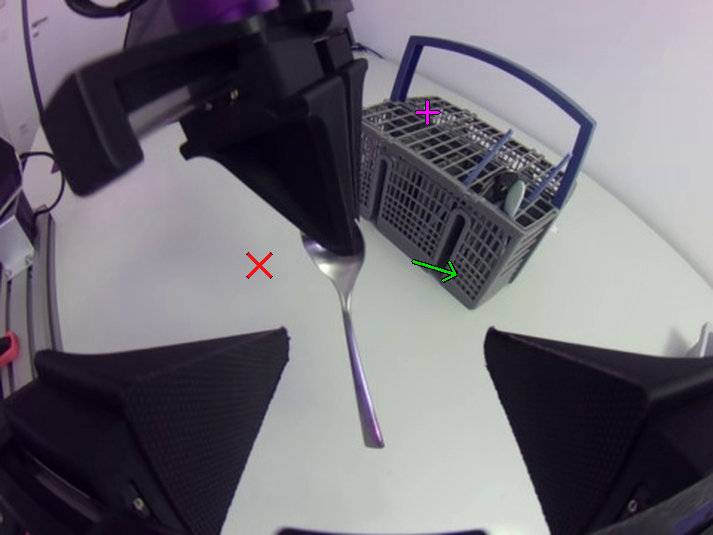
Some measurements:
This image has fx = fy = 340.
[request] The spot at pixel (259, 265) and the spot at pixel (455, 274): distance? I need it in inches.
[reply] 7.9 inches
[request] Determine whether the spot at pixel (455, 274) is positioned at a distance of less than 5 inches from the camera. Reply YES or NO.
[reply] NO
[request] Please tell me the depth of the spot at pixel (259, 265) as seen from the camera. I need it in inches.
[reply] 13.6 inches
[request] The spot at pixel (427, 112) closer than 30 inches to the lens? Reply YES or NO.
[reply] YES
